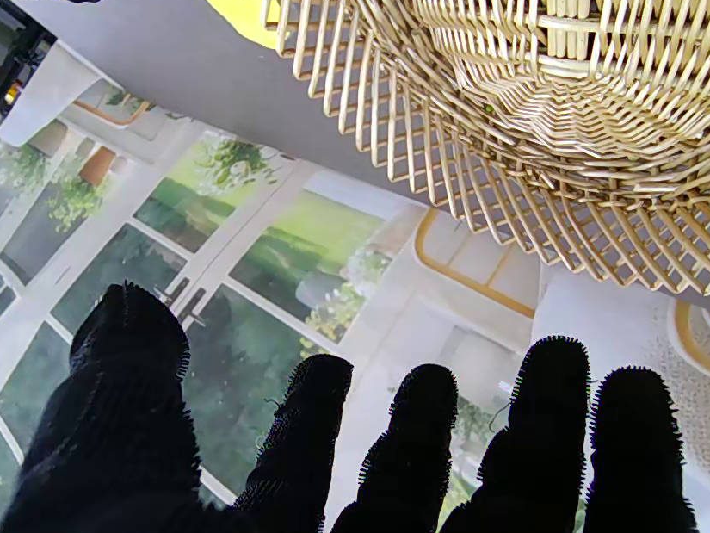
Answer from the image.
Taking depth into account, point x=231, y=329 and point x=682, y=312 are 20.4in apart.
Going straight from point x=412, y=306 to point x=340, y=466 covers 7.8in.
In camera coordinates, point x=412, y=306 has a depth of 21.6in.
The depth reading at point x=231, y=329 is 24.7in.
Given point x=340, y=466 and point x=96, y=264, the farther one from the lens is point x=96, y=264.
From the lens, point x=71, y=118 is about 36.8in away.
